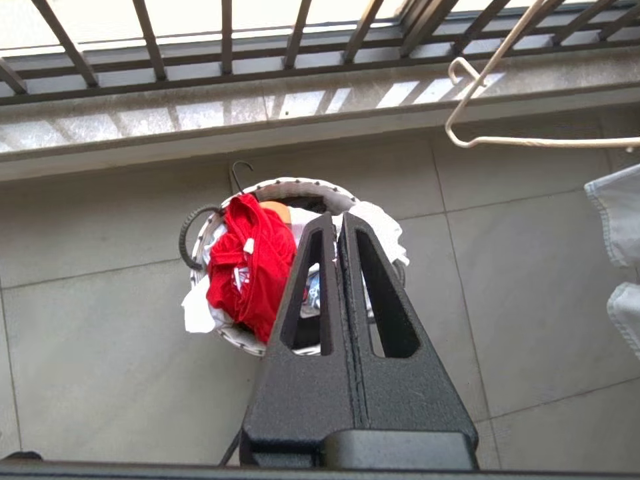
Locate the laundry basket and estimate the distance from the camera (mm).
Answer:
(297, 185), 918 mm

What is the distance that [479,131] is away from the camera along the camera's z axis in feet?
4.604

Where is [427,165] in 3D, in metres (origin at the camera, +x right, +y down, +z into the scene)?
(0.332, -0.233, 1.373)

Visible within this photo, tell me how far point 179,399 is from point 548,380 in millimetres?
1117

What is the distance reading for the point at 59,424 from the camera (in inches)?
40.88

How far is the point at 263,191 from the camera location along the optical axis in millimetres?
898

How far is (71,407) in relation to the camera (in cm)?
105.0

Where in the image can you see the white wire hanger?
[537,141]

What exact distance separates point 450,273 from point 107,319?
3.262 ft

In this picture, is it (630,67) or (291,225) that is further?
(630,67)

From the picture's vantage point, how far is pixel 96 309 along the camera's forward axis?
3.615 feet

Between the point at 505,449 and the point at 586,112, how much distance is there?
1.137 metres

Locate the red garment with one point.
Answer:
[251, 267]

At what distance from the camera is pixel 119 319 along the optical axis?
3.649 ft

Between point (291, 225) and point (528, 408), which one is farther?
point (528, 408)

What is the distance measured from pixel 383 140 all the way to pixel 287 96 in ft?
1.466

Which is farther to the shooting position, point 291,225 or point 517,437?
point 517,437

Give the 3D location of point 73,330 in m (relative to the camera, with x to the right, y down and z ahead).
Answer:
(-0.642, 0.235, 1.081)

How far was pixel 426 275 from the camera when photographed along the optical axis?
52.39 inches

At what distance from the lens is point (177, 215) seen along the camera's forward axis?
3.875 ft
